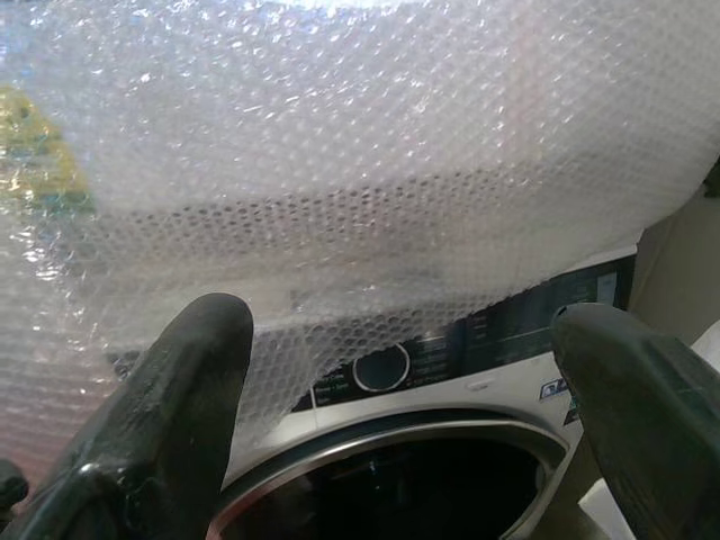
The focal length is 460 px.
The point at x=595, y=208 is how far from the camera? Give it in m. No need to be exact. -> 0.32 meters
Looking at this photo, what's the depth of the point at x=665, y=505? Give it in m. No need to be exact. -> 0.07 meters
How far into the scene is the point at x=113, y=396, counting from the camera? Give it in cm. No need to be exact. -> 6 centimeters
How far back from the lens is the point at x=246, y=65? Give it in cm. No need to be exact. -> 20 centimeters
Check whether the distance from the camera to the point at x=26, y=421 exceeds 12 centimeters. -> yes
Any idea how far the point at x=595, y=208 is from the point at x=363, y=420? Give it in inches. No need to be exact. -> 10 inches
